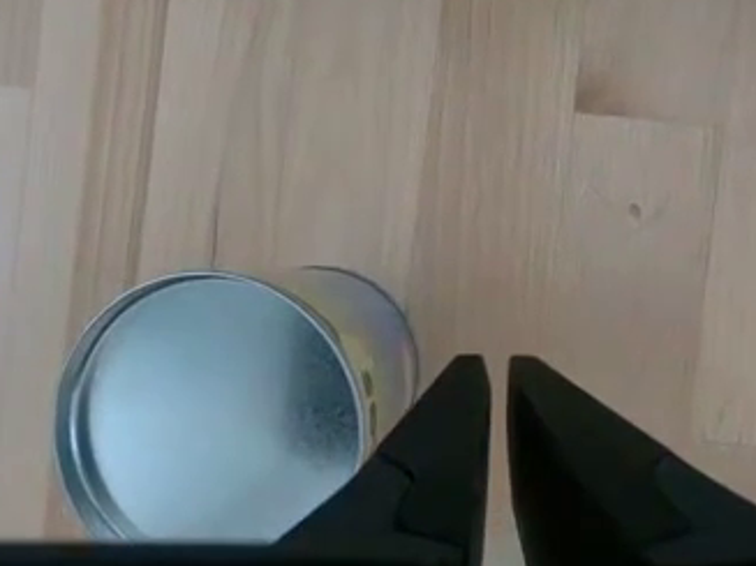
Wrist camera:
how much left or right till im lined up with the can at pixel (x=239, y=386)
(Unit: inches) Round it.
left 2
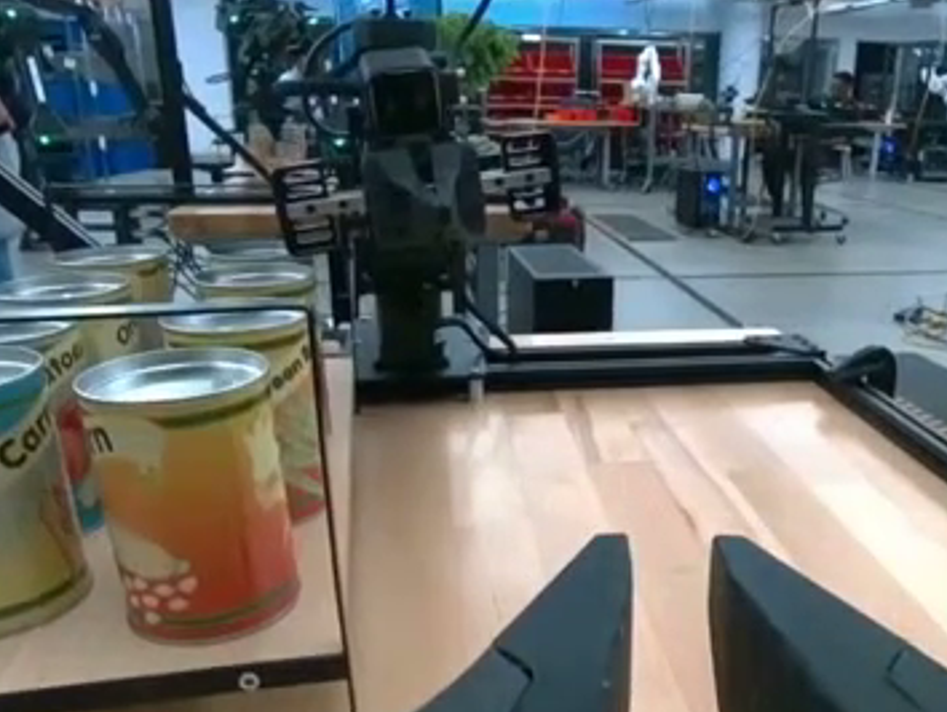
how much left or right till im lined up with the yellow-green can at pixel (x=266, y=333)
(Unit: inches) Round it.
left 6
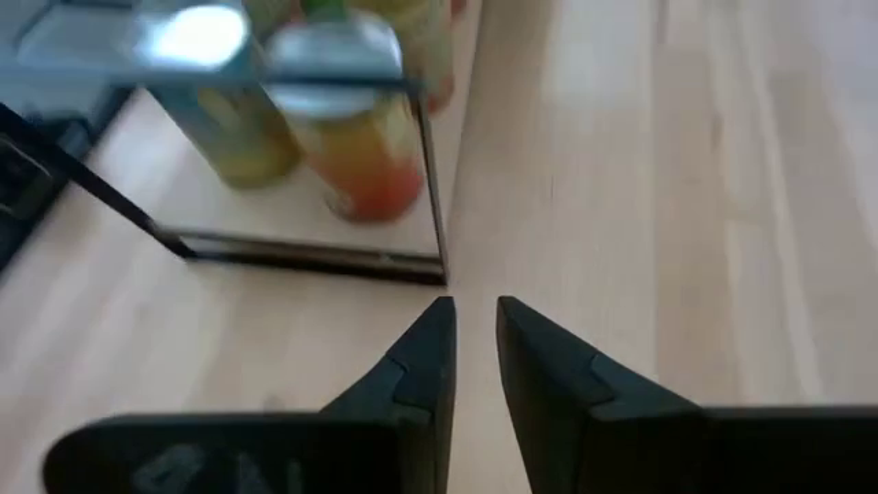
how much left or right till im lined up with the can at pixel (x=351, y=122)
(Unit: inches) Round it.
left 2
